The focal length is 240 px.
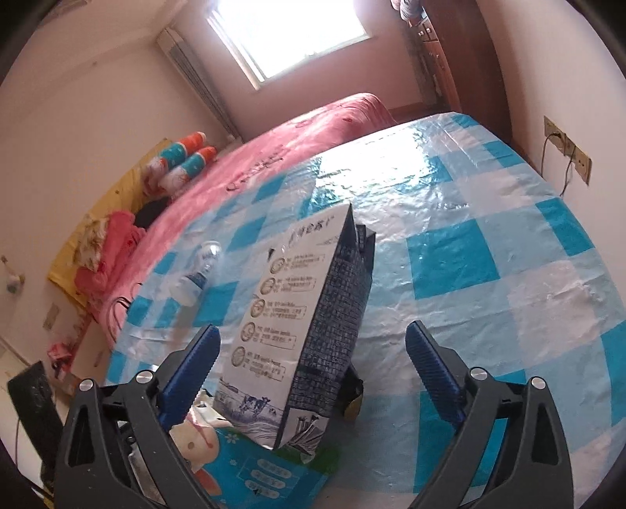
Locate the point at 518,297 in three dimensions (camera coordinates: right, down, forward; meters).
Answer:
(0.115, 0.022, 0.099)

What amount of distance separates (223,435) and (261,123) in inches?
119.57

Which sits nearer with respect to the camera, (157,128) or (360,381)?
(360,381)

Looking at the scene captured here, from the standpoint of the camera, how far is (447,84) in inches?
41.55

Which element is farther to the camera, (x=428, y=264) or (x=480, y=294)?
(x=428, y=264)

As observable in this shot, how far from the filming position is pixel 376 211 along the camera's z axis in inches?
8.35

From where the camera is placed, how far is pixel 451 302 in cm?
12.3

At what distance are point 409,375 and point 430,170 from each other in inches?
7.68

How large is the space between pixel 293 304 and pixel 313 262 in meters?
0.021

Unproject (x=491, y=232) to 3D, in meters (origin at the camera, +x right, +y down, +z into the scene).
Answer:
(0.123, -0.019, 0.134)

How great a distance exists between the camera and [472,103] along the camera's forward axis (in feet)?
2.919

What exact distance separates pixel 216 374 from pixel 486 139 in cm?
36.4

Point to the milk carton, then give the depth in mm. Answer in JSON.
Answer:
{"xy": [309, 325], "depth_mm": 91}

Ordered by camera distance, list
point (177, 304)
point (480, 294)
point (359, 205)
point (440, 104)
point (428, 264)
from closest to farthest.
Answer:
point (480, 294) → point (428, 264) → point (359, 205) → point (177, 304) → point (440, 104)

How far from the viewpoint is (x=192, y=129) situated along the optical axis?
2380mm

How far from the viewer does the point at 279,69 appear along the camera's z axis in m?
2.065

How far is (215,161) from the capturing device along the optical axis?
2114 millimetres

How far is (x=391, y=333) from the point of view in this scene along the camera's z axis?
132 millimetres
